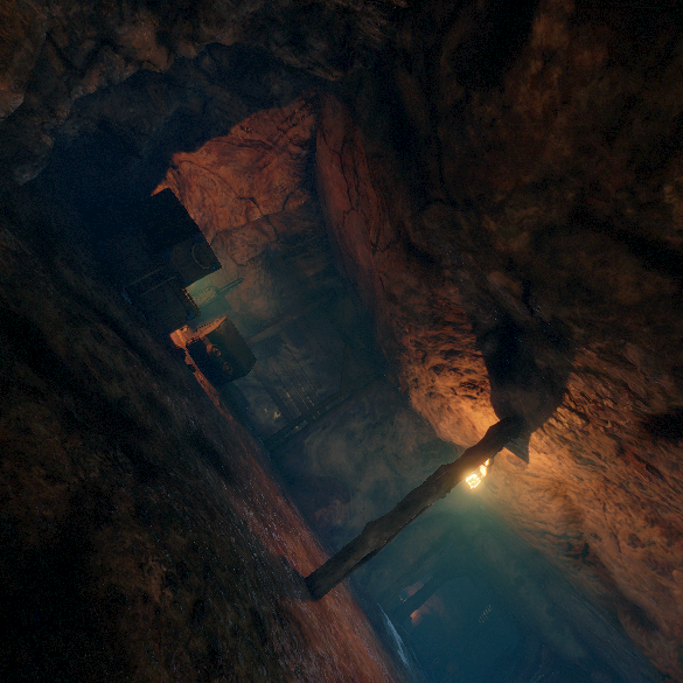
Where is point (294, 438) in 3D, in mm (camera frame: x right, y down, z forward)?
(-1473, 3054, 11872)

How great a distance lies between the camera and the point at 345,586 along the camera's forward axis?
369 inches

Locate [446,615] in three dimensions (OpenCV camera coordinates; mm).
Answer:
(6005, 15645, 21430)

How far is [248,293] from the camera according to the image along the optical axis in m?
12.8

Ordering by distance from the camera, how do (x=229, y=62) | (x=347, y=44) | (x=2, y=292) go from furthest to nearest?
1. (x=229, y=62)
2. (x=347, y=44)
3. (x=2, y=292)

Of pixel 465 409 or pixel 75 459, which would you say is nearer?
pixel 75 459

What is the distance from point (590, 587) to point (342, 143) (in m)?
11.7

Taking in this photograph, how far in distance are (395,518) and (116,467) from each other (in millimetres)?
5046

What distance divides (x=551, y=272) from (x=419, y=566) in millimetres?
15113

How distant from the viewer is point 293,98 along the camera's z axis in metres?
7.62

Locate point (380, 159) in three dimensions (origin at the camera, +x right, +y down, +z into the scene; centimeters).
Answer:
(65, -307, 625)

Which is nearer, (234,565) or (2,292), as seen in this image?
(2,292)

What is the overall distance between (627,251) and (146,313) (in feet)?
24.7

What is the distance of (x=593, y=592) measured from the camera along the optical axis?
8.99 metres

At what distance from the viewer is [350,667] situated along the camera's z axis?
5.67 meters

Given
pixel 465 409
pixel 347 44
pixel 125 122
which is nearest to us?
pixel 347 44

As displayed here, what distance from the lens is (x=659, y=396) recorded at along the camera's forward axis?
4.01 metres

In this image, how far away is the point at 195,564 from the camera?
2.80m

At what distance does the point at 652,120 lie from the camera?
266 centimetres

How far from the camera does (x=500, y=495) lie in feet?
32.9

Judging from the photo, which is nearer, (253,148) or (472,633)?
(253,148)

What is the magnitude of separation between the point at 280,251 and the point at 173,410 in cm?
903

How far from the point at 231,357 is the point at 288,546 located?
189 inches
